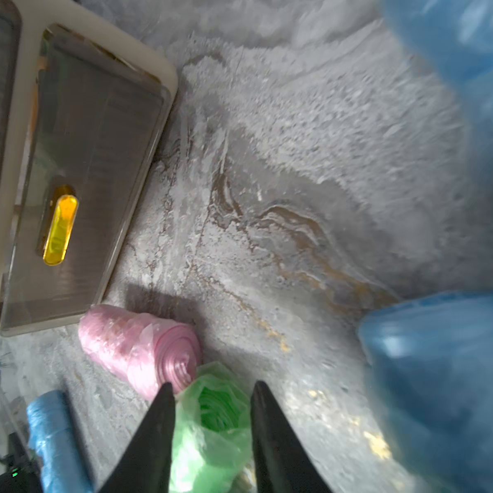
If this photo were rotated 90 degrees clockwise, would the gold handle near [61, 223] be above or below the green roll near [212, 435]?
1. below
2. above
-> 2
Treating the image as a 2D array with row 0 at the bottom, is the green roll near [212, 435] in a higher-numbered row than the gold handle?
1. yes
2. no
-> 2
If you number the objects in this photo along a horizontal line so that the gold handle gets a smaller number than the pink roll near [146, 348], do you start counting from the left or right?
1. left
2. right
-> 1
If I add a logo on one half, which half makes it overlap the pink roll near [146, 348], right or left?
1. right
2. left
-> 2
